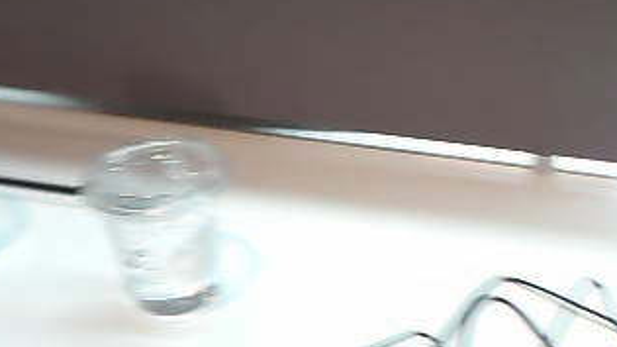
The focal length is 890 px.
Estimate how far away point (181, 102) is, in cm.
85.6
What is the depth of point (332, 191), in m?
0.780
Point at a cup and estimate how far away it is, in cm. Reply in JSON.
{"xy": [153, 191], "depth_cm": 58.4}
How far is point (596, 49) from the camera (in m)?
0.726
